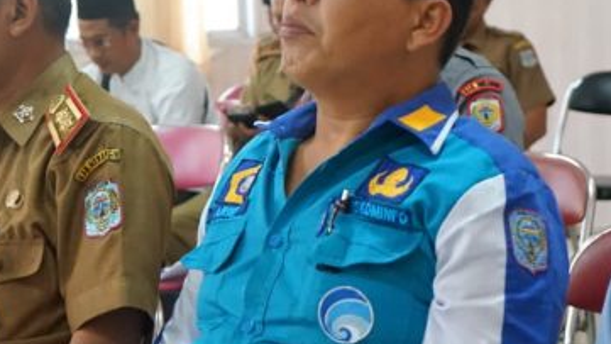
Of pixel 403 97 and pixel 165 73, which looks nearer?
pixel 403 97

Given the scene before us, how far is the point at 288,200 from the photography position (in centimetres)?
169

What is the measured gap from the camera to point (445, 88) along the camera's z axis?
1741mm

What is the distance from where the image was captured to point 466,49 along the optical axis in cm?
410

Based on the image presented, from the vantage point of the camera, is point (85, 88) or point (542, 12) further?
point (542, 12)

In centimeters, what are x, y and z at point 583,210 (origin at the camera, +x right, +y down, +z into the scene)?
(63, 9, 307)

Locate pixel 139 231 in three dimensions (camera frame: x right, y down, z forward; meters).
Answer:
(-0.24, 0.08, 1.98)

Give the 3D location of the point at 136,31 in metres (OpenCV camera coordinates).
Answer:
(-0.67, -0.56, 5.52)

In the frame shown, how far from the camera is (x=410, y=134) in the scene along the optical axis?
5.46 feet

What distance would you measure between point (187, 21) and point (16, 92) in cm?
502

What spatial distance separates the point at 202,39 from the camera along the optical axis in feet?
23.5

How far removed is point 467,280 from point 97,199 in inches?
26.5

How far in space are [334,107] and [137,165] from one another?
382 mm

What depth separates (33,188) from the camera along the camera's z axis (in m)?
2.04

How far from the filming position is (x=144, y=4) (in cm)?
693

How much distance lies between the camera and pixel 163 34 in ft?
22.9

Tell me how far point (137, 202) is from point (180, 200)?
1739 mm

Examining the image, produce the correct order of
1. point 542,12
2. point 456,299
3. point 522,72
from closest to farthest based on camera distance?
point 456,299 → point 522,72 → point 542,12

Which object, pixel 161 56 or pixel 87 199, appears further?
pixel 161 56

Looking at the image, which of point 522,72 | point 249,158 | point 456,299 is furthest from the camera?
point 522,72

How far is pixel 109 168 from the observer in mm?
1996

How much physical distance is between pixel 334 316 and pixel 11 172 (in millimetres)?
711

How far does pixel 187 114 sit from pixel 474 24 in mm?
1290
